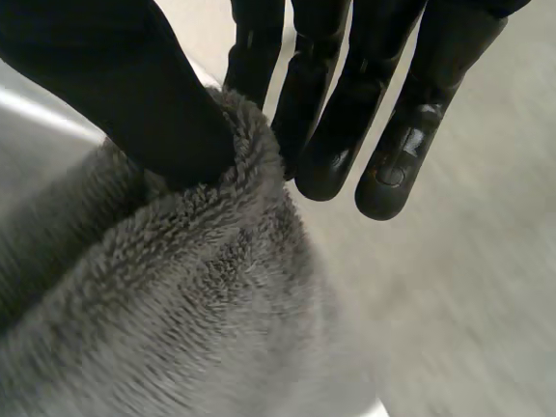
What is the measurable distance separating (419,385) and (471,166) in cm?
35.0

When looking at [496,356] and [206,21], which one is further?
[206,21]

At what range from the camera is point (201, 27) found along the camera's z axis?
2.463 feet

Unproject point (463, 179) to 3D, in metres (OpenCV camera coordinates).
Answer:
(0.298, -0.047, 0.619)

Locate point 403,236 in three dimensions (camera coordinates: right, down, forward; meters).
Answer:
(0.208, 0.046, 0.640)

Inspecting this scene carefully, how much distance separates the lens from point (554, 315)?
0.520 m

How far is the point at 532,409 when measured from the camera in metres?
0.505

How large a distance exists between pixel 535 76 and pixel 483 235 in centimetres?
26.6

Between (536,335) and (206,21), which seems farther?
(206,21)

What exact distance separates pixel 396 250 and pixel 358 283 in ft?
0.275

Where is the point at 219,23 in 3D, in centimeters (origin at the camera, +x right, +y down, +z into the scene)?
(-11.8, -37.4, 76.3)

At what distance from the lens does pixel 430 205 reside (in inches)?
24.93

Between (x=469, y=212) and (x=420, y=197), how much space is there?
7.8cm

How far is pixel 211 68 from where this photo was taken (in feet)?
2.763

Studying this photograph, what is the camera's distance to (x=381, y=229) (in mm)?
660

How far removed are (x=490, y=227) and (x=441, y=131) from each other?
0.591ft

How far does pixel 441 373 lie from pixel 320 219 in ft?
1.028

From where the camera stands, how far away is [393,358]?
0.597m

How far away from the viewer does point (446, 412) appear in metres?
0.546

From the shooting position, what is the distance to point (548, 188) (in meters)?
0.561
